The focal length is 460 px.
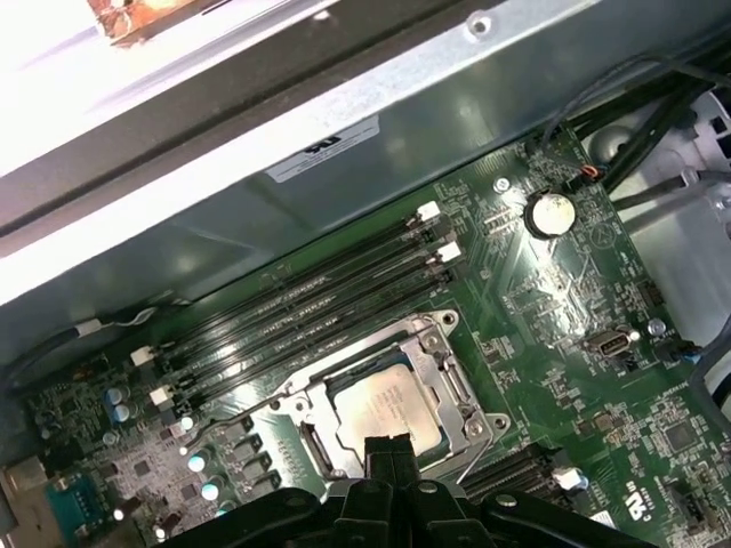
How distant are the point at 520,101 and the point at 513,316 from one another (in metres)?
0.102

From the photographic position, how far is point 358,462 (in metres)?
0.213

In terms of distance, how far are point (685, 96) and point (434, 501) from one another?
230mm

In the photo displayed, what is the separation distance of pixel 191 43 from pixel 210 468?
8.85 inches

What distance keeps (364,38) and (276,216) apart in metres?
0.087

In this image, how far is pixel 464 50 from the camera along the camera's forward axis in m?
0.071

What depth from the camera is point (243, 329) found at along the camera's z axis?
22.1 centimetres

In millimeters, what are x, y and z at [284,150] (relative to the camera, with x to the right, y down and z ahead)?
(-13, -21, 73)

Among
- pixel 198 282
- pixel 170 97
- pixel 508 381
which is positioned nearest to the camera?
pixel 170 97

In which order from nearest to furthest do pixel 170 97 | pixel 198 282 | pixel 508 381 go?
1. pixel 170 97
2. pixel 198 282
3. pixel 508 381

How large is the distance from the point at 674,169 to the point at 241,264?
225 millimetres

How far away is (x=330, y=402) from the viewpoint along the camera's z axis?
0.214 metres

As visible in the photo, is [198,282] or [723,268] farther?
[723,268]

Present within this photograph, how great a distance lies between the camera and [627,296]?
0.217 meters

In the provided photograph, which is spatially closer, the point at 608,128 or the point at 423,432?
the point at 423,432

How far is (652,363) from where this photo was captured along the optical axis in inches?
8.51

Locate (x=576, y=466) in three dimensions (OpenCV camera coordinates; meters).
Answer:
(0.102, 0.090, 0.216)

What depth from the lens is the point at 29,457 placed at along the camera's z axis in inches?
7.90

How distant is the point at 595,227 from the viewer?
21.8 cm

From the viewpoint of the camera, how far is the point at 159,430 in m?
0.223

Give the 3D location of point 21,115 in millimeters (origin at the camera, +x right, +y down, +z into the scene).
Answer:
(-189, -90, 248)

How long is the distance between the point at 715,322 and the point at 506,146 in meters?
0.141

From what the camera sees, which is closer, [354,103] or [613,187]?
[354,103]
